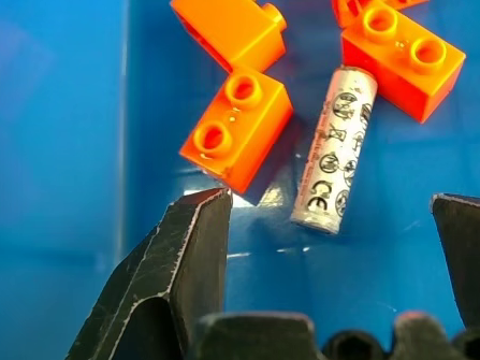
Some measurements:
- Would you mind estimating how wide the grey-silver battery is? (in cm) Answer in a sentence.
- A gripper closing on the grey-silver battery needs an opening of about 1.5 cm.
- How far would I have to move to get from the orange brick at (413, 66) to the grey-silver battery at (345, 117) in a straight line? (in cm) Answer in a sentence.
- Going straight from the orange brick at (413, 66) to the grey-silver battery at (345, 117) covers 2.5 cm.
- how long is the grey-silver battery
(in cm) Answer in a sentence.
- The overall length of the grey-silver battery works out to 5.3 cm.
